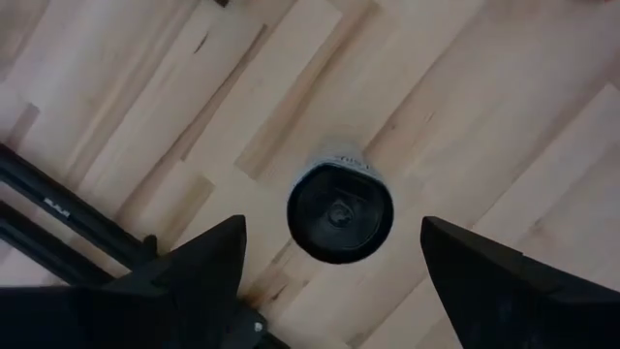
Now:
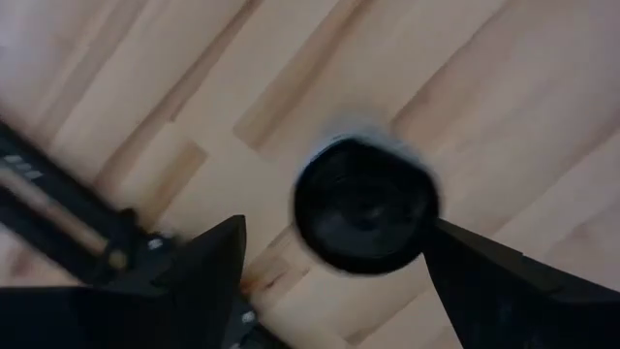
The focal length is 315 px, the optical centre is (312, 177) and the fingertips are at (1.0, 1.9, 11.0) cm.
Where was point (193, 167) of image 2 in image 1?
[202, 197]
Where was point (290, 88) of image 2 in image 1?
[280, 126]
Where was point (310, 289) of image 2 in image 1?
[311, 298]
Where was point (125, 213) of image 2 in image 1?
[147, 241]
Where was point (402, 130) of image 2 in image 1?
[374, 157]
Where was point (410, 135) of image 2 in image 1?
[380, 160]
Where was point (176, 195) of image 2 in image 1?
[189, 223]
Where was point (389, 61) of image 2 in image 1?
[360, 98]
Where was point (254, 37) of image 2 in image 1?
[249, 85]
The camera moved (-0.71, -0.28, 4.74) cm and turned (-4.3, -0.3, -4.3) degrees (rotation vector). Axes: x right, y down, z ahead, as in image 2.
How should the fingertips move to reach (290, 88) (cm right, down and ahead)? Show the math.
Match in image 1: (280, 126)
Lens distortion: small
Without the rotation = (280, 126) rotated by (4.3, 0.3, 4.3) degrees = (286, 99)
Disparity in y = 99 − 88 = 11 px
Pixels from centre = 99 − 177 = -78 px
Depth = (focal length × move down − pixels from centre × move ahead) / disparity = (315 × (-0.28) − (-78) × 4.74) / 11 = (-88.2 − (-369.72)) / 11 = 281.52 / 11 = 25.6 cm
Right of the camera = (x − centre x) × depth / focal length = (290 − 312) × 25.6 / 315 = -1.8 cm
Down from the camera = (y − centre y) × depth / focal length = (88 − 177) × 25.6 / 315 = -7.2 cm
Offset = (right, down, depth) − fingertips = (-1.8, -7.2, 25.6) − (1.0, 1.9, 11.0) = (-2.8, -9.1, 14.6) cm
Is that point where the fingertips would close? no
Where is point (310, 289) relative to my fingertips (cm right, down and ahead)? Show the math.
Match in image 1: (311, 298)
Lens distortion: small
Without the rotation = (311, 298) rotated by (4.3, 0.3, 4.3) degrees = (305, 271)
Disparity in y = 271 − 289 = -18 px
Pixels from centre = 271 − 177 = 94 px
Depth = (focal length × move down − pixels from centre × move ahead) / disparity = (315 × (-0.28) − 94 × 4.74) / (-18) = (-88.2 − 445.56) / (-18) = -533.76 / (-18) = 29.7 cm
Right of the camera = (x − centre x) × depth / focal length = (310 − 312) × 29.7 / 315 = -0.2 cm
Down from the camera = (y − centre y) × depth / focal length = (289 − 177) × 29.7 / 315 = 10.6 cm
Offset = (right, down, depth) − fingertips = (-0.2, 10.6, 29.7) − (1.0, 1.9, 11.0) = (-1.2, 8.7, 18.7) cm
Is that point where the fingertips would close? no
